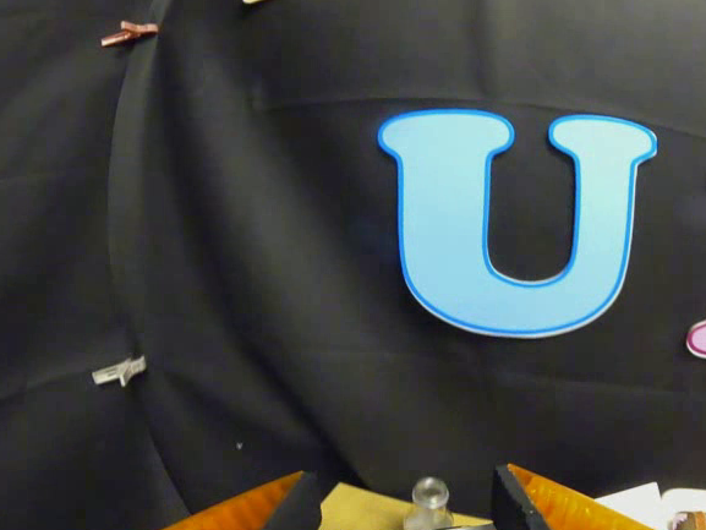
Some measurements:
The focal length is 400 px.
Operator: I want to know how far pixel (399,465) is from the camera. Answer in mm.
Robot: The depth is 526 millimeters.
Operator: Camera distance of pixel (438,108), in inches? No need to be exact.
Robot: The depth is 18 inches.
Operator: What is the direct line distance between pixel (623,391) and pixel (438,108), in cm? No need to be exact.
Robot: 47 centimeters or so.
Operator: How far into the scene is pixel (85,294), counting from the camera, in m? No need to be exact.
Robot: About 0.56 meters from the camera.
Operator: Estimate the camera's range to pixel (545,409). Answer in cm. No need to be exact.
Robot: Depth: 44 centimeters.
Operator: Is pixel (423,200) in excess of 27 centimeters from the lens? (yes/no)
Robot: Yes
